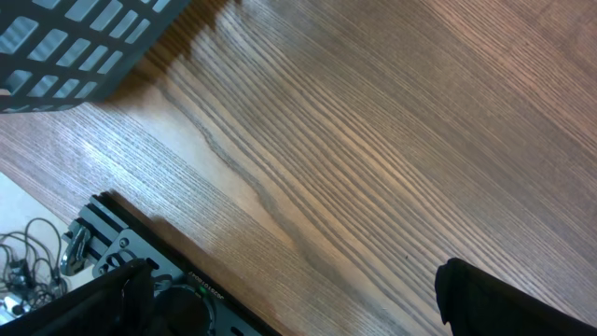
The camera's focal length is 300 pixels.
The scene depth at point [273, 19] is 303 millimeters.
Seen from the camera, point [160, 272] lies at a depth of 305 millimeters.
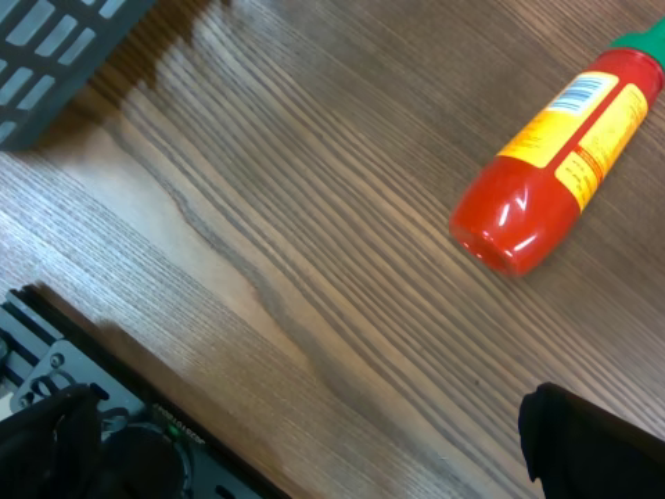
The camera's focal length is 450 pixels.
The scene depth at point [546, 440] is 93 millimeters.
Seen from the camera, point [117, 266] lies at a depth of 319 millimeters.
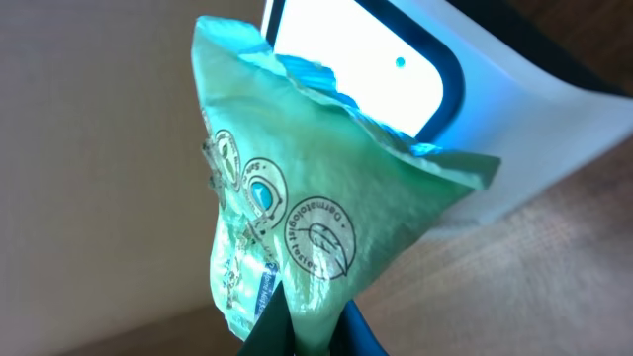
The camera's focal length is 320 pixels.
The scene depth at point [299, 164] is 78 millimeters.
Seen from the camera, point [437, 68] lies at a depth of 98 millimeters.
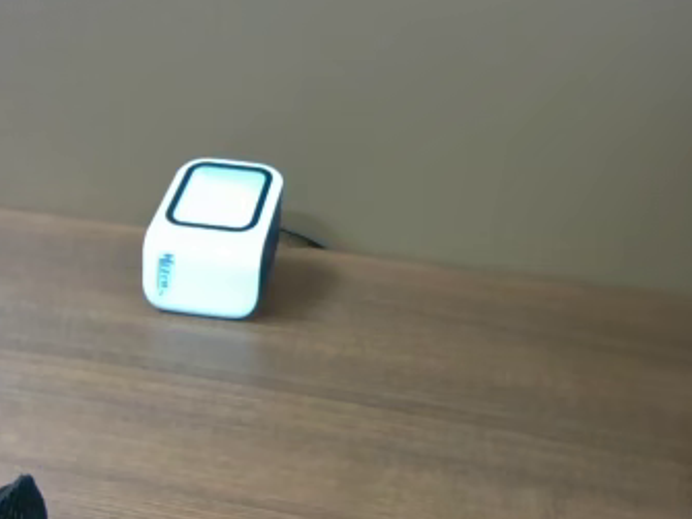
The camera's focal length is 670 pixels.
The scene depth at point [552, 336] is 525 millimeters.
Seen from the camera, point [213, 226] lies at a depth of 508 millimeters.
